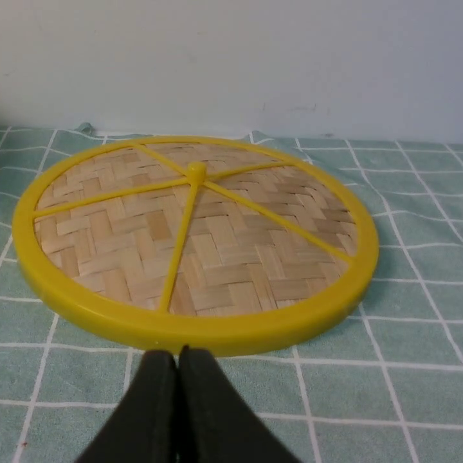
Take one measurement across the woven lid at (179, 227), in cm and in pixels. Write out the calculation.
True span ≈ 22.1 cm
Edges: (33, 223), (359, 233)
Span in pixels = sqrt((359 - 33)^2 + (233 - 223)^2) = 326 px
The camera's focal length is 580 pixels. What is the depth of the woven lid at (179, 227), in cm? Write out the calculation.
Depth = focal length * true span / span in pixels = 580 * 22.1 / 326 = 39.3 cm
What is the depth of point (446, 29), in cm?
50.5
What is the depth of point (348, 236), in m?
0.387
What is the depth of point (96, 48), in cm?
52.6
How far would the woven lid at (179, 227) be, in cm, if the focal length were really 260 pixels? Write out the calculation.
Depth = focal length * true span / span in pixels = 260 * 22.1 / 326 = 17.6 cm
